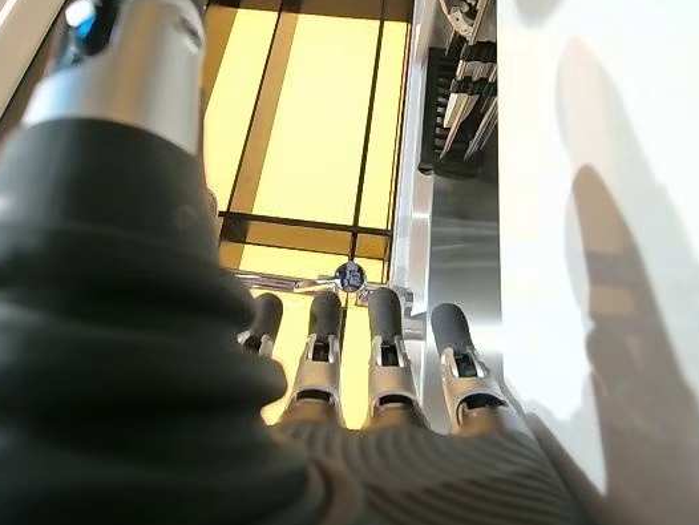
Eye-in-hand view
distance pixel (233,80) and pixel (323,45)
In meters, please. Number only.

0.207

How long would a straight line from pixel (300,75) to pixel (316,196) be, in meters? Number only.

0.287

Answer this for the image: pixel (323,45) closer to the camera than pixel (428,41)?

No.

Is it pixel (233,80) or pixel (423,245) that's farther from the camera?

pixel (233,80)

